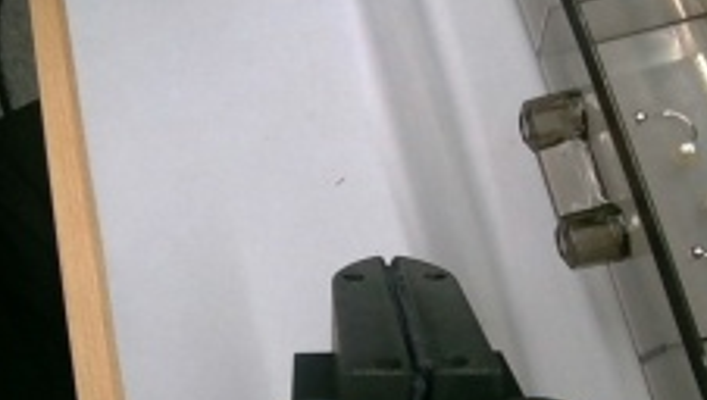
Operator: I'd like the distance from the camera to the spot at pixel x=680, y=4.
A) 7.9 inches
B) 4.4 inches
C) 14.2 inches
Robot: A
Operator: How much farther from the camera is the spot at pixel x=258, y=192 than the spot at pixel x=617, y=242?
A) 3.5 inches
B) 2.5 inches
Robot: B
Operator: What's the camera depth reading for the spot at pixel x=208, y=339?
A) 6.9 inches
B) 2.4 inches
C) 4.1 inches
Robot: A
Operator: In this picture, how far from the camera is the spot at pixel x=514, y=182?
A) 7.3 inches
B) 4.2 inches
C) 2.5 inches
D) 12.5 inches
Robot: A
